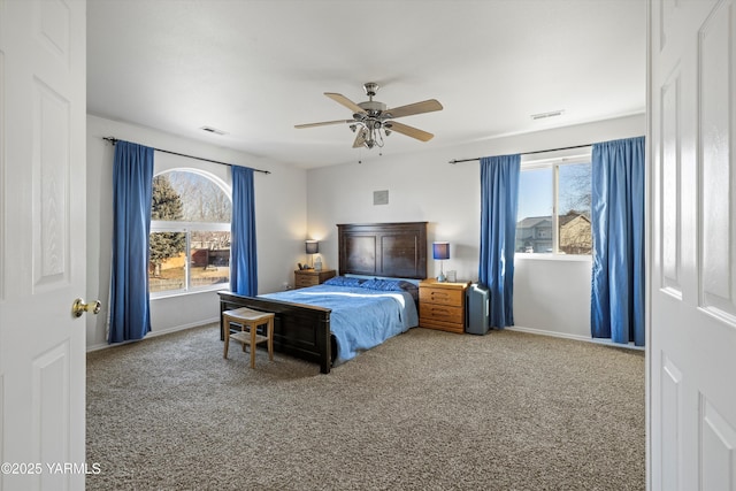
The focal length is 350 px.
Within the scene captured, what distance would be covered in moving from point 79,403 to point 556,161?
508 cm

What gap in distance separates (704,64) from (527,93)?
287 centimetres

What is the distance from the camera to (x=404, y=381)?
313cm

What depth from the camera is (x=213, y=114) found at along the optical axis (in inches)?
154

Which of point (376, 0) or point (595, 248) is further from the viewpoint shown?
point (595, 248)

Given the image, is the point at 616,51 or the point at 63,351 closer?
the point at 63,351

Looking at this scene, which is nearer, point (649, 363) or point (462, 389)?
point (649, 363)

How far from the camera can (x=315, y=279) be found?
6.20m

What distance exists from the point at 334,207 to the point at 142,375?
4.07 m

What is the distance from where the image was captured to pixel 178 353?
3.87 meters

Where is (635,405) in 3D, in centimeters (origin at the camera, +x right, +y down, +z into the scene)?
(203, 121, 266)

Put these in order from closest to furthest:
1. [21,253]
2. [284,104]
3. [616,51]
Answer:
1. [21,253]
2. [616,51]
3. [284,104]

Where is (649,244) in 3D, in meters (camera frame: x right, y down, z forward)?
(1.01, 0.00, 1.26)

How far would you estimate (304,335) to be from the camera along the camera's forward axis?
142 inches

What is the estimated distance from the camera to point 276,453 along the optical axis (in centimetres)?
209

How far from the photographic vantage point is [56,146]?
1.14 metres

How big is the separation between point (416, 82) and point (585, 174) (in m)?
2.73

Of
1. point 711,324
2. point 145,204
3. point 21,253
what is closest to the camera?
point 711,324

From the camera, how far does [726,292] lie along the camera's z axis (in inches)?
28.6

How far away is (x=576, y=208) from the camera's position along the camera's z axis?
448 cm

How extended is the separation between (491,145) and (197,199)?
170 inches

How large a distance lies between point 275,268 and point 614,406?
16.7ft

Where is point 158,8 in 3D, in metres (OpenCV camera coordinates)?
(-1.28, -1.44, 2.14)
